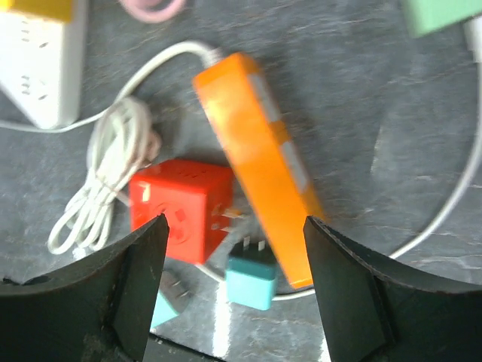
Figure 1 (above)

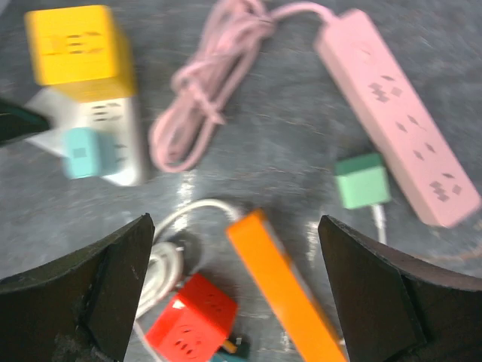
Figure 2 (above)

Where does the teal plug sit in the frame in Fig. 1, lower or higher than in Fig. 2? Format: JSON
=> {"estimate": "lower"}
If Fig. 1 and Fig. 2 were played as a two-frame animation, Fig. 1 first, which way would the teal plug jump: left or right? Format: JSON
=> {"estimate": "left"}
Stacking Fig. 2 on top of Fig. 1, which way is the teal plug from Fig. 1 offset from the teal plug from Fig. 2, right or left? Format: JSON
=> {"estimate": "right"}
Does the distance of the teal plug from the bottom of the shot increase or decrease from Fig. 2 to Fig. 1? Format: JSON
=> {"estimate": "decrease"}
